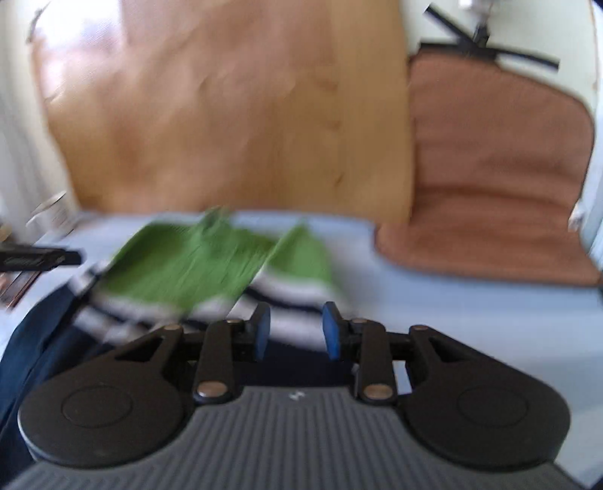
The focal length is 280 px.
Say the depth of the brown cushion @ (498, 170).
25.6 cm
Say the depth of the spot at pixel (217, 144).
34.3 cm
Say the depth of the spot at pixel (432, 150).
27.6 cm
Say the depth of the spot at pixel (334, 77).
25.8 cm
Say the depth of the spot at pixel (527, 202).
22.5 cm
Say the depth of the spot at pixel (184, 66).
27.7 cm
